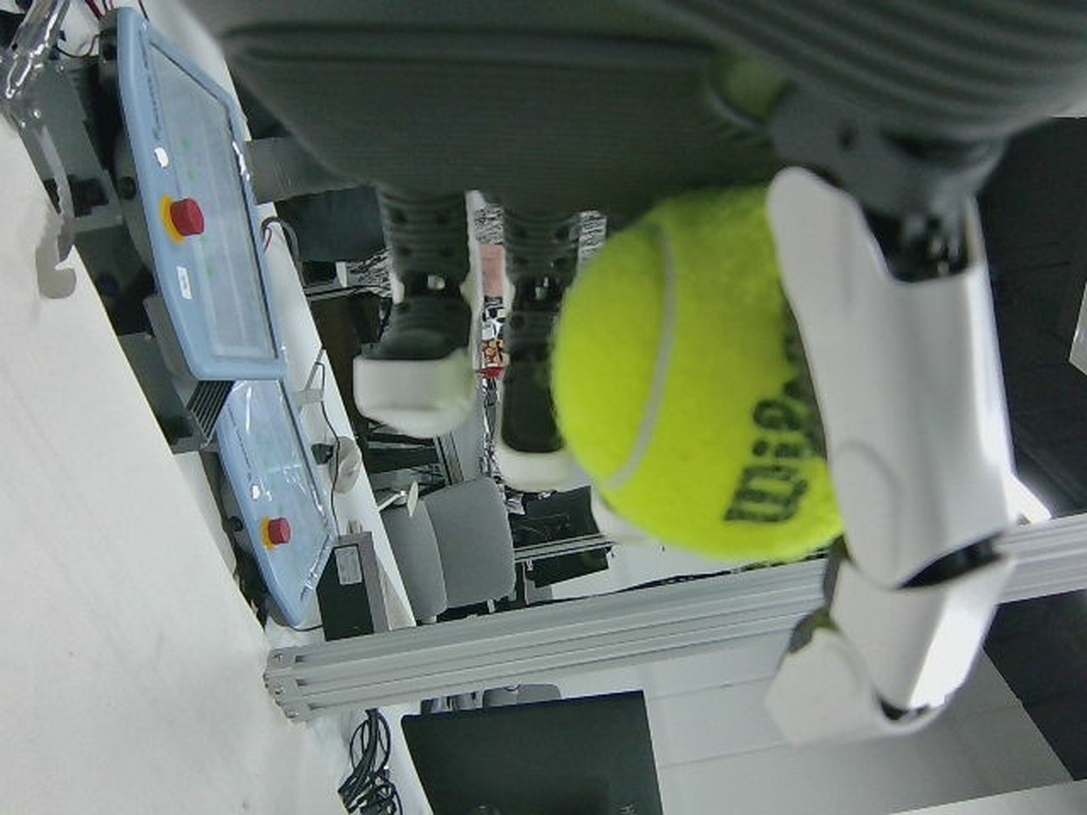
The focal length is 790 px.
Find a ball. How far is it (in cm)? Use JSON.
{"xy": [685, 403], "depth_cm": 10.7}
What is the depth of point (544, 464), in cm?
18.1
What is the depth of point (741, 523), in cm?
11.9
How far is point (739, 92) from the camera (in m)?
0.084
